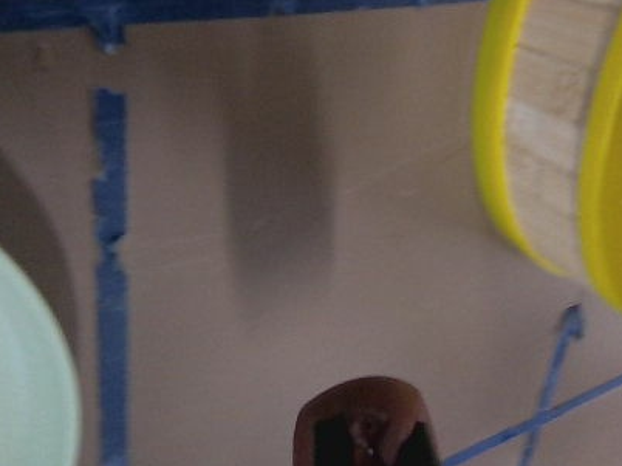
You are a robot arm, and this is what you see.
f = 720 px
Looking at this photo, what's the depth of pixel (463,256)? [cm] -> Approx. 30.1 cm.
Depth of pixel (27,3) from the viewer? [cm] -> Approx. 16.8 cm.
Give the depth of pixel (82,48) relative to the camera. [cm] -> Approx. 18.0 cm.
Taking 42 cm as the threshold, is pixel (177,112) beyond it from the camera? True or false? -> False.
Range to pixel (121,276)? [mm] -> Approx. 216 mm.
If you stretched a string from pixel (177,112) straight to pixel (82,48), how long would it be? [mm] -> Approx. 32 mm.
